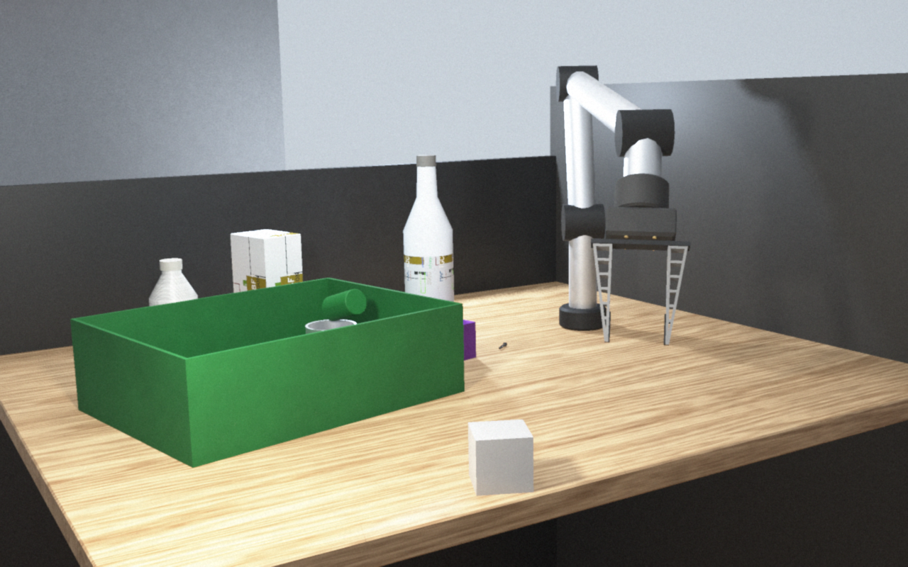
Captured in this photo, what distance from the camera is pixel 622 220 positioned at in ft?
4.089

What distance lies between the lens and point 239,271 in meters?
1.584

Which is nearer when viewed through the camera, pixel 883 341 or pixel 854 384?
pixel 854 384

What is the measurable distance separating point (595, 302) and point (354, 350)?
608 mm

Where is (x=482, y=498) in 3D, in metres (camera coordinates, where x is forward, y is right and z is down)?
(0.992, 0.027, 0.210)

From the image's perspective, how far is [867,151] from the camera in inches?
57.90

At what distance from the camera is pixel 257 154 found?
643.8cm

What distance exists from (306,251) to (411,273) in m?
0.362

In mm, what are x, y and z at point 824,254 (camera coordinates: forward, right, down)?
(1555, 566, -44)

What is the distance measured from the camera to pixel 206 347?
141.9 centimetres

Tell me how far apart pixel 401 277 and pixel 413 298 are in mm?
562

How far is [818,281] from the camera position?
5.149 feet

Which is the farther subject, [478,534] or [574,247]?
[574,247]

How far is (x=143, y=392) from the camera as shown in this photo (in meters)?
1.157

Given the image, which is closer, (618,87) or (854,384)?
(854,384)

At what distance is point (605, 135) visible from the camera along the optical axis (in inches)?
77.46

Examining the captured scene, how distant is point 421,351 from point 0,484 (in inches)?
31.60
